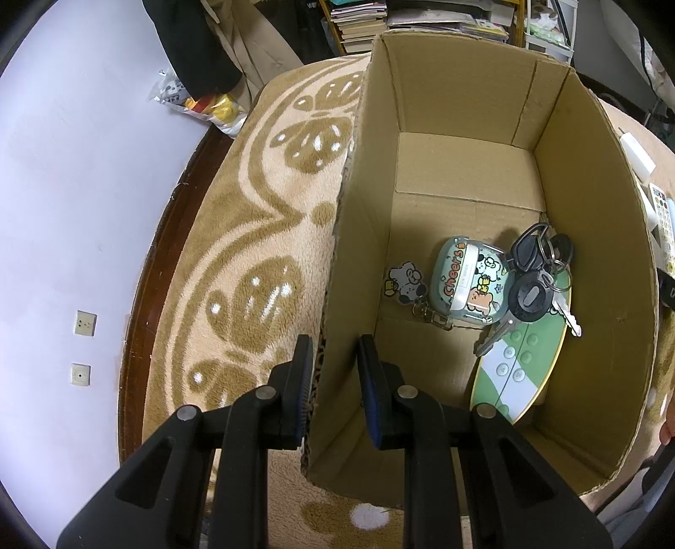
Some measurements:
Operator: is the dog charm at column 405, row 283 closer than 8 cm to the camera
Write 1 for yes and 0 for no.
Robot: 0
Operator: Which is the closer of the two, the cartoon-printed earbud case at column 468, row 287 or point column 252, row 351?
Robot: cartoon-printed earbud case at column 468, row 287
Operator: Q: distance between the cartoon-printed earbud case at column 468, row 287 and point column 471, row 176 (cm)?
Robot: 10.2
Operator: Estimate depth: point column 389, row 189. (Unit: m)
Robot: 0.176
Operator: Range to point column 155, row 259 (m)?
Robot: 0.865
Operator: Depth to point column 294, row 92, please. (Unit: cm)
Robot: 31.6
